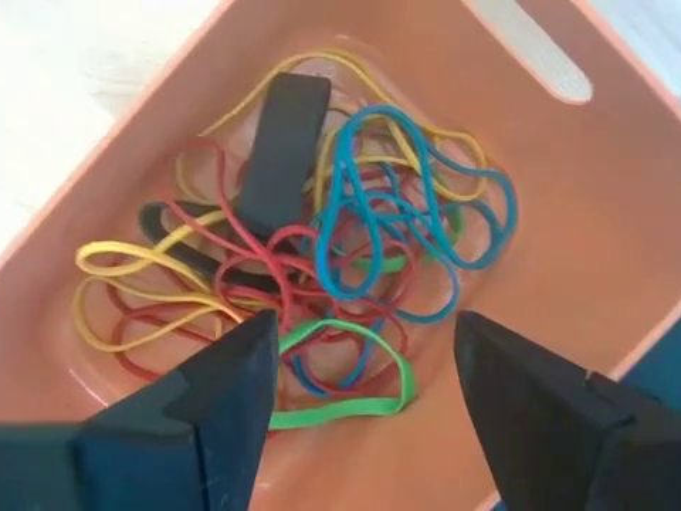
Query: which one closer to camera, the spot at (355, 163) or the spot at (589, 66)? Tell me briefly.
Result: Going with the spot at (589, 66).
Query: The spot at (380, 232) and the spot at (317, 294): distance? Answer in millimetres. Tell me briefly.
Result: ~33mm
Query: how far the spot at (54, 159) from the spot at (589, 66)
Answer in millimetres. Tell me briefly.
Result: Best guess: 182mm.
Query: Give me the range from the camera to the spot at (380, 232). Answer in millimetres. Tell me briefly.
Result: Approximately 171mm.
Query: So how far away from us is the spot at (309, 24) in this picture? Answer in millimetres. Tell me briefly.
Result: Roughly 166mm.
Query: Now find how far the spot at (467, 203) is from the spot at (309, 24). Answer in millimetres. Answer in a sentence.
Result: The distance is about 88mm.
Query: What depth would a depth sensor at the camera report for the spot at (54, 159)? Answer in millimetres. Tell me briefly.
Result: 174mm from the camera.
